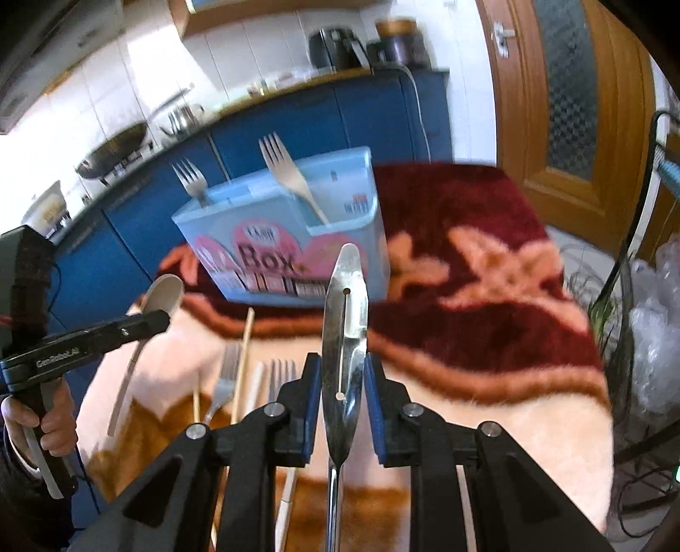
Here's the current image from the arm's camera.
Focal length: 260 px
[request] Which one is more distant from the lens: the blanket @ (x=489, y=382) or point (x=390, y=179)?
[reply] point (x=390, y=179)
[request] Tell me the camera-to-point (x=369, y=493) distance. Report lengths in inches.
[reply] approx. 4.7 inches
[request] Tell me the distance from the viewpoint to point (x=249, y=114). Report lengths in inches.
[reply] approx. 23.8 inches
